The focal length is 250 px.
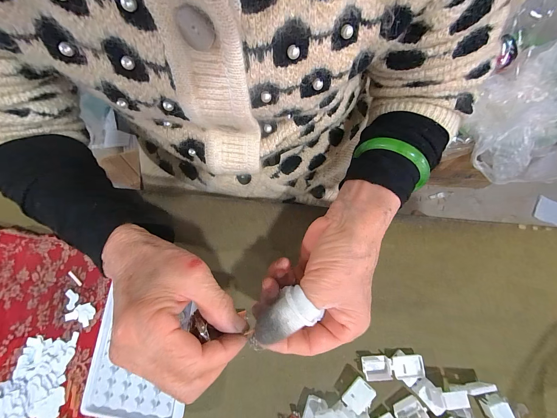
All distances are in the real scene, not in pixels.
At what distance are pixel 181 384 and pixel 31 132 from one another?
10.36 inches

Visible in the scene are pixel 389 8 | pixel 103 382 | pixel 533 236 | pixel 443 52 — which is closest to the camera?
pixel 389 8

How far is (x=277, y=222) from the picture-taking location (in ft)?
0.955

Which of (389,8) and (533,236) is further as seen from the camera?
(533,236)

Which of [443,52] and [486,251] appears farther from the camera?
[486,251]

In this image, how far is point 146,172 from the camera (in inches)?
15.94

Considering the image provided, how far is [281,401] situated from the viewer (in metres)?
0.244

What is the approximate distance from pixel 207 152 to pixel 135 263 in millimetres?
115

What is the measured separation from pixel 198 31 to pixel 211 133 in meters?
0.097

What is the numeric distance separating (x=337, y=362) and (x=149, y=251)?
21.1 cm

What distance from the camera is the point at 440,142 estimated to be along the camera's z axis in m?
0.240

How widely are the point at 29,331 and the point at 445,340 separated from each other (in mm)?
439

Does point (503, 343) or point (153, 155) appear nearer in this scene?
point (503, 343)

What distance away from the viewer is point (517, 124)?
610 mm

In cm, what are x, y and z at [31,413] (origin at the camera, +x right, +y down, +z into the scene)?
(-24.1, 20.0, 24.3)

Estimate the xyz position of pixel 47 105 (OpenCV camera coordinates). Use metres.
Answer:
(-0.212, -0.095, 0.227)

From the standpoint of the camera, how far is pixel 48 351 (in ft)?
0.855

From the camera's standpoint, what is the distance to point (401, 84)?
244 millimetres

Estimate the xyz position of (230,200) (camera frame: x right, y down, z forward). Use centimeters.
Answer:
(-5.8, -1.1, 30.0)

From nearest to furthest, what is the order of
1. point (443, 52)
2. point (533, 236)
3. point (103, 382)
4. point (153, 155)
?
point (443, 52) < point (103, 382) < point (533, 236) < point (153, 155)

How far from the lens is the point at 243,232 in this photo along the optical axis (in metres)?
0.289

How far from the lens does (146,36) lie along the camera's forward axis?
5.79 inches

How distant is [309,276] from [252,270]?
114 millimetres
